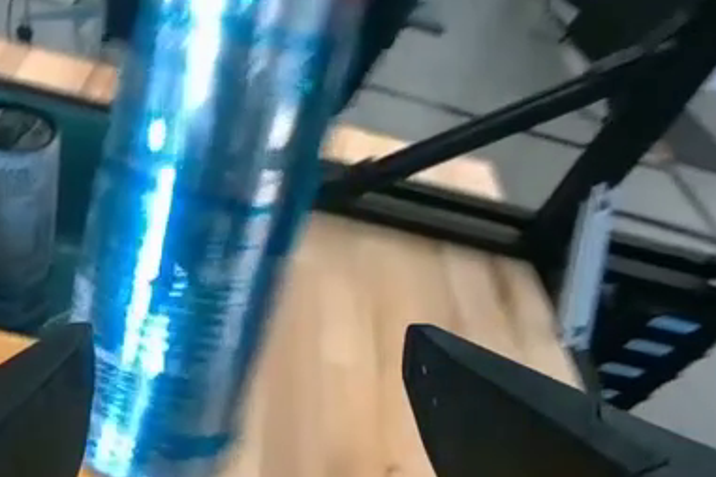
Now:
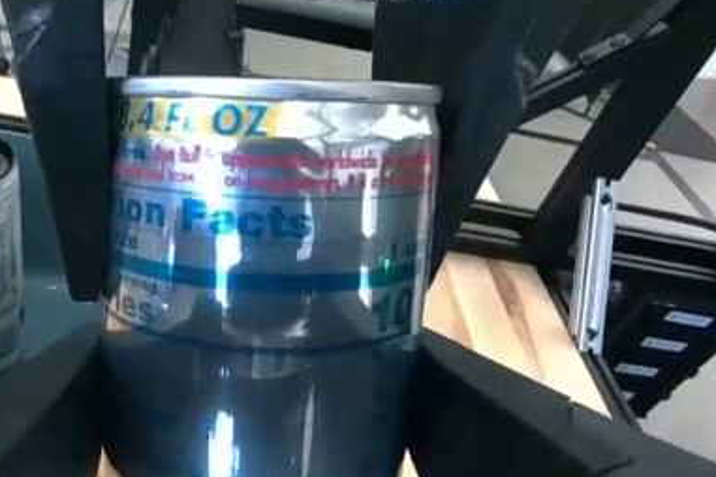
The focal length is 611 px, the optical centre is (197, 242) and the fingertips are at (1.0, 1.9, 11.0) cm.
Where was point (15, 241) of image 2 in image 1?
[51, 205]
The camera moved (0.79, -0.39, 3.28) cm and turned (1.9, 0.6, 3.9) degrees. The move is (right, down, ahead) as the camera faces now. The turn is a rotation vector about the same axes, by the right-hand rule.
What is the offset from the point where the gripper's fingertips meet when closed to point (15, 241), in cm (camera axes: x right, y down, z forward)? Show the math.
Match in image 1: (51, 205)
Lens distortion: small
Without the rotation = (51, 205) rotated by (-1.9, -0.6, -3.9) degrees = (43, 235)
Disparity in x = 43 - 15 = 28 px
Pixels from centre = 43 - 197 = -154 px
Depth = (focal length × move right - pixels from centre × move ahead) / disparity = (611 × 0.79 - (-154) × 3.28) / 28 = (482.69 - (-505.12)) / 28 = 987.81 / 28 = 35.3 cm
Right of the camera = (x - centre x) × depth / focal length = (15 - 197) × 35.3 / 611 = -10.5 cm
Down from the camera = (y - centre y) × depth / focal length = (241 - 242) × 35.3 / 611 = -0.1 cm
Offset = (right, down, depth) - fingertips = (-10.5, -0.1, 35.3) - (1.0, 1.9, 11.0) = (-11.5, -2.0, 24.3) cm
Between the fingers? no
